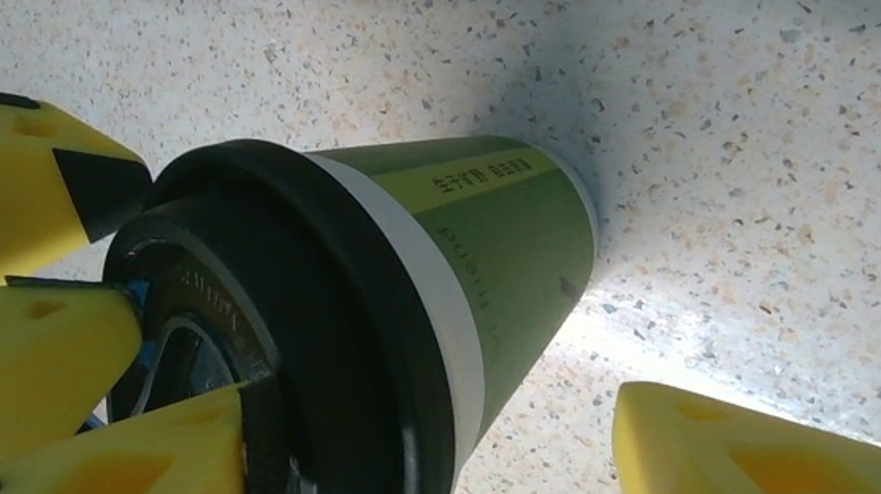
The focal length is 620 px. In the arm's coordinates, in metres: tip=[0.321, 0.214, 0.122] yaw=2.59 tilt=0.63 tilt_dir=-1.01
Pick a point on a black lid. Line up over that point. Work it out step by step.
Black lid: at (301, 273)
Spot straight below the gripper: (452, 408)
Gap right in the image ≈ -0.024 m
Gap up in the image ≈ 0.019 m
Image right, in the arm's axes = (cos(yaw), sin(yaw)) = (cos(2.59), sin(2.59)) = (-0.852, 0.524)
Image up, in the arm's axes = (-sin(yaw), cos(yaw)) = (-0.524, -0.852)
Move = gap right × image right + gap up × image up = -0.024 × (-0.852, 0.524) + 0.019 × (-0.524, -0.852) = (0.010, -0.029) m
Goal = tip + move = (0.321, 0.214) + (0.010, -0.029) = (0.331, 0.185) m
Distance to move = √(0.010² + (-0.029)²) = 0.031 m
Lined up before the move (within 0.02 m)? 0.031 ≥ 0.02, so no
